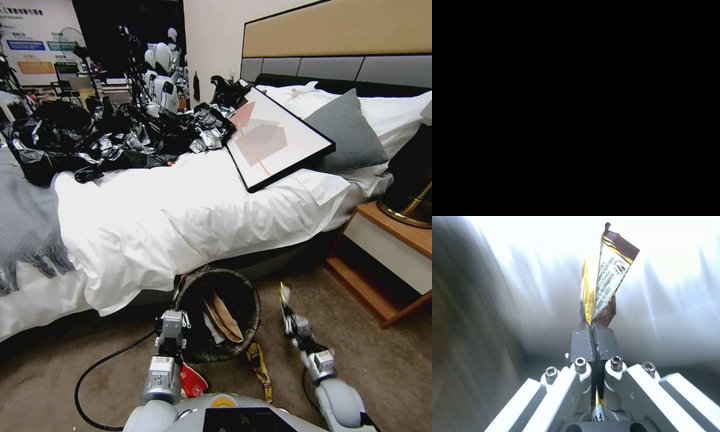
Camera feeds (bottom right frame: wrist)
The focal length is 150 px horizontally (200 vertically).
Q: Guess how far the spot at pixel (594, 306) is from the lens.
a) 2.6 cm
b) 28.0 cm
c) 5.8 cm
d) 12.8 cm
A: d
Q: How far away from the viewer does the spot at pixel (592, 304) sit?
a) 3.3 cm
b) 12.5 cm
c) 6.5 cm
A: b
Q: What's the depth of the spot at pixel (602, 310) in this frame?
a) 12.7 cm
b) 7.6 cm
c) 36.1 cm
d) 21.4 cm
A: a
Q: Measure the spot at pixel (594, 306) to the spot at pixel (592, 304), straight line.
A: 0.4 cm
